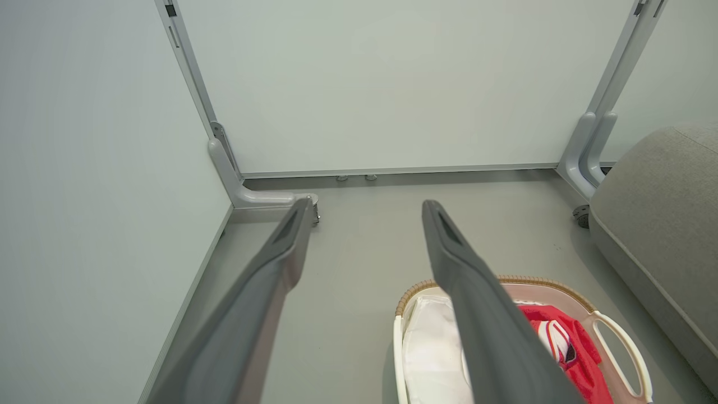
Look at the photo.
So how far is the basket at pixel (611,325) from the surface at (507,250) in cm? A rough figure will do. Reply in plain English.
Best guess: 30 cm.
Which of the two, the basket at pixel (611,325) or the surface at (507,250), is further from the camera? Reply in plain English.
The surface at (507,250), by depth.
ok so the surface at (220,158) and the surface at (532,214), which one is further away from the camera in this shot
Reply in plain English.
Probably the surface at (532,214).
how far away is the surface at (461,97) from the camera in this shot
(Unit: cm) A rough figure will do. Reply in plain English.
The camera is 66 cm from the surface at (461,97).
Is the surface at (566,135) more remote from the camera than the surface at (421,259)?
Yes
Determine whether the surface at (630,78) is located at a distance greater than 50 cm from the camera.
Yes
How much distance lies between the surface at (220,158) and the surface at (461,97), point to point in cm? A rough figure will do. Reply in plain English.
57 cm or so.
